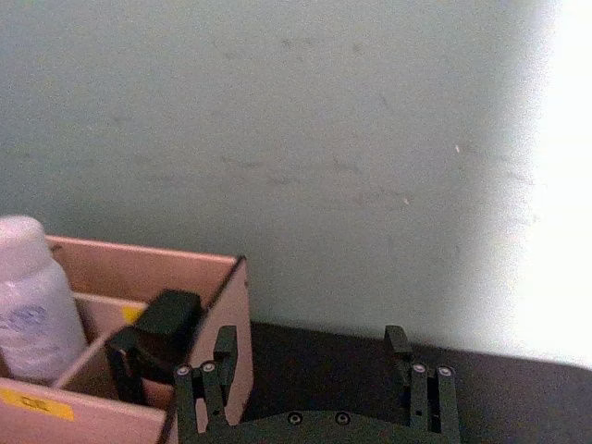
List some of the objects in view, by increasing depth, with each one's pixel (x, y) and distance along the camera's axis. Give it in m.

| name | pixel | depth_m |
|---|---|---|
| black plastic object | [151, 348] | 0.200 |
| white plastic bottle | [42, 333] | 0.217 |

